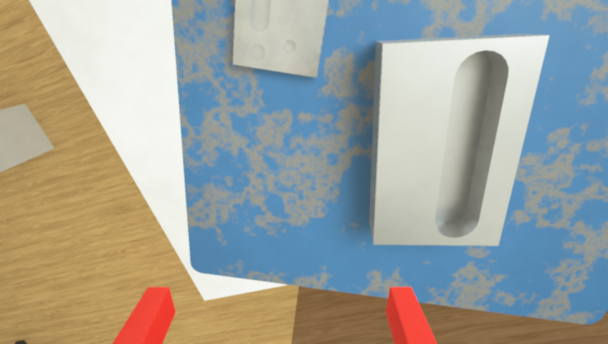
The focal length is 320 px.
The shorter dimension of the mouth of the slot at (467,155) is 4.4 cm.
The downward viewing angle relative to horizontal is 65 deg.
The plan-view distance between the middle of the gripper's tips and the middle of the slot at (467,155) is 14.8 cm.
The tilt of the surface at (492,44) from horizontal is 0 deg.
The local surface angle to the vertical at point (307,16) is 90 deg.
